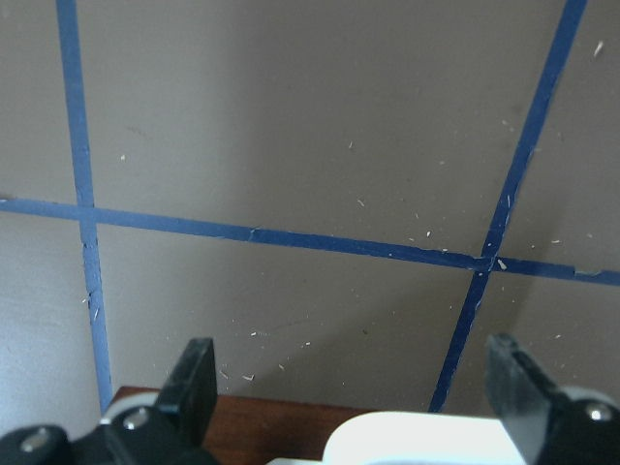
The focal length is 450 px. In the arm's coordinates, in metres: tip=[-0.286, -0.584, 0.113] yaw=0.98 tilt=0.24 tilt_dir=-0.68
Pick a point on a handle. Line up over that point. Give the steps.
Handle: at (426, 442)
Spot straight below the gripper: (345, 213)
Gap right in the image ≈ 0.032 m
Gap up in the image ≈ -0.059 m
Image right, in the arm's axes = (cos(yaw), sin(yaw)) = (cos(0.98), sin(0.98)) = (0.557, 0.830)
Image up, in the arm's axes = (-sin(yaw), cos(yaw)) = (-0.830, 0.557)
Move = gap right × image right + gap up × image up = 0.032 × (0.557, 0.830) + (-0.059) × (-0.830, 0.557) = (0.067, -0.006) m
New position = tip + move = (-0.286, -0.584) + (0.067, -0.006) = (-0.219, -0.590) m
Length of the move = √(0.067² + (-0.006)²) = 0.067 m
Lined up to begin with (within 0.02 m)? 0.067 ≥ 0.02, so no
